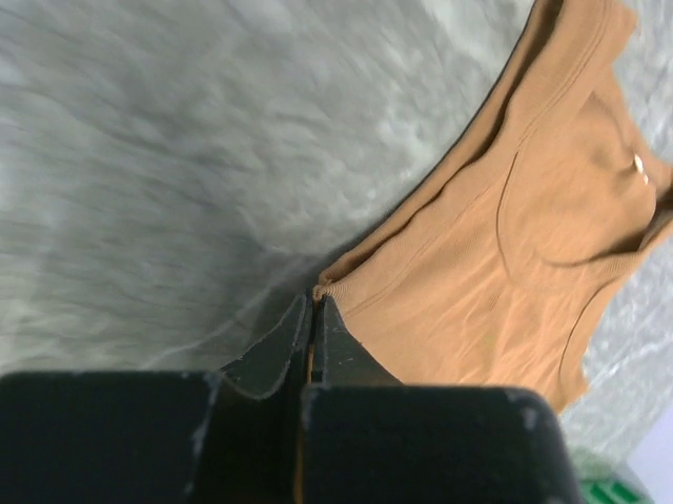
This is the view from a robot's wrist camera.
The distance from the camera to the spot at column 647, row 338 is 0.477 m.
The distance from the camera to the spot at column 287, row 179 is 0.162 m.
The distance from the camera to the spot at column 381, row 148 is 0.178 m.
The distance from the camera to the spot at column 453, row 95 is 0.185 m.
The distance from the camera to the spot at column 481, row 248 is 0.232 m.
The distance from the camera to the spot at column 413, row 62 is 0.167 m.
